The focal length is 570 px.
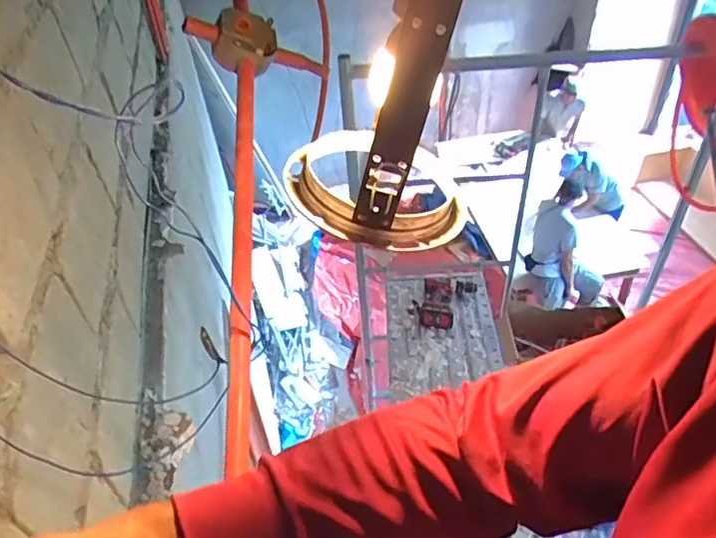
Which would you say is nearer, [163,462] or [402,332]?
[163,462]

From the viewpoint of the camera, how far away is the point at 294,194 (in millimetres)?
419

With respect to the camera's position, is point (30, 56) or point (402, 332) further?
point (402, 332)

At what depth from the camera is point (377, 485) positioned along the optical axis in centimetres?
37.0

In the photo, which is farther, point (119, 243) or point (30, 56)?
point (119, 243)

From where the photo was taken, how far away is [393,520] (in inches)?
14.49

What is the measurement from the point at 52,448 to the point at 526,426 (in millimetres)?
707

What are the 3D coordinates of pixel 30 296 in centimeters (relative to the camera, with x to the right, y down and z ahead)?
(-47.4, 4.0, 82.1)

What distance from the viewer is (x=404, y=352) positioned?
200.5cm

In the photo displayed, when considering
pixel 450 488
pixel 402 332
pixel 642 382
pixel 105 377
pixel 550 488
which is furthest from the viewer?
pixel 402 332

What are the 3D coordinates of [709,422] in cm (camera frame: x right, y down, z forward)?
(15.4, 6.7, 24.9)

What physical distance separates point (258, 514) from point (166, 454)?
0.89 meters

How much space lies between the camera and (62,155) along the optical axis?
1.09 meters

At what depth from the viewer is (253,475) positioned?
37.0 centimetres

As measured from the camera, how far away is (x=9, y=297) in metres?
0.76

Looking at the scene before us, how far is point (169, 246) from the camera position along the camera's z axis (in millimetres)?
1610

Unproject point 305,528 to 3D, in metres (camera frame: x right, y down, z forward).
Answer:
(-0.033, 0.162, 0.356)

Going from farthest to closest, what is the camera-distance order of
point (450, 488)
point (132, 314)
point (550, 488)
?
point (132, 314)
point (450, 488)
point (550, 488)

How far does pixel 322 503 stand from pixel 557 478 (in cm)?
14.5

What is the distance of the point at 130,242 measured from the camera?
1.44 metres

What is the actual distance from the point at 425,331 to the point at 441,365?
158 mm

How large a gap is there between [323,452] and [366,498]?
42 millimetres

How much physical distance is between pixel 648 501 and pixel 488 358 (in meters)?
1.83
